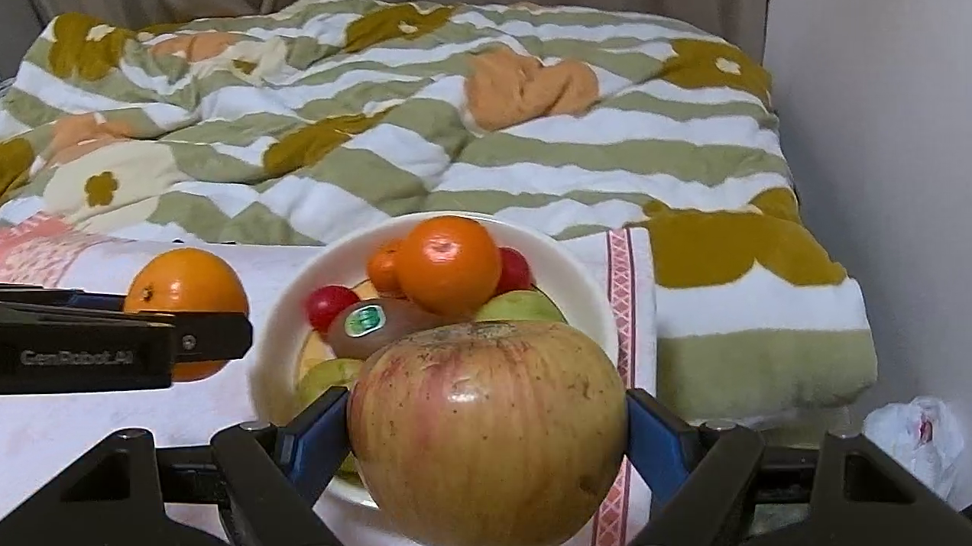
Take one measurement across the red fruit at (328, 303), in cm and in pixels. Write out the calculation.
Actual size ≈ 3.1 cm
Opposite edges: (308, 322), (346, 287)
Size in pixels = √((346 − 308)² + (322 − 287)²) = 52 px
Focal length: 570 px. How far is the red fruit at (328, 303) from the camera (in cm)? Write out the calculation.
Distance = focal length × actual size / size in pixels = 570 × 3.1 / 52 = 34.0 cm
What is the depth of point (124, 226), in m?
0.746
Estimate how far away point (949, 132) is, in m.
0.515
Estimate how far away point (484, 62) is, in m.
0.899
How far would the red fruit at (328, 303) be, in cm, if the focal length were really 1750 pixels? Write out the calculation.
Distance = focal length × actual size / size in pixels = 1750 × 3.1 / 52 = 104.3 cm
